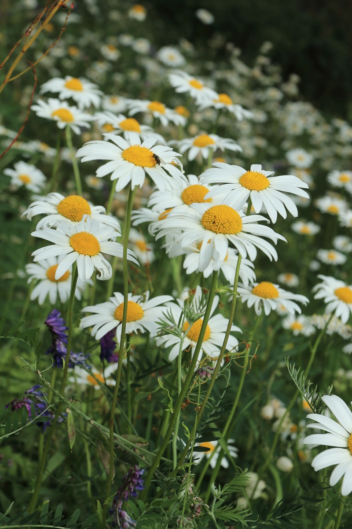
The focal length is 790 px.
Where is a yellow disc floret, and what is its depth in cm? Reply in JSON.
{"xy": [222, 220], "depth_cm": 31.5}
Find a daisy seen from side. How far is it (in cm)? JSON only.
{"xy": [255, 188], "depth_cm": 33.3}
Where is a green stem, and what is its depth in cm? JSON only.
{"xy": [120, 359], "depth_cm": 30.5}
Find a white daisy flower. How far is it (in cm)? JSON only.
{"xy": [220, 232], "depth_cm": 31.5}
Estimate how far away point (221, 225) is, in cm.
31.5
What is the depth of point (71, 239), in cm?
32.8
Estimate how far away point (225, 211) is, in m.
0.317
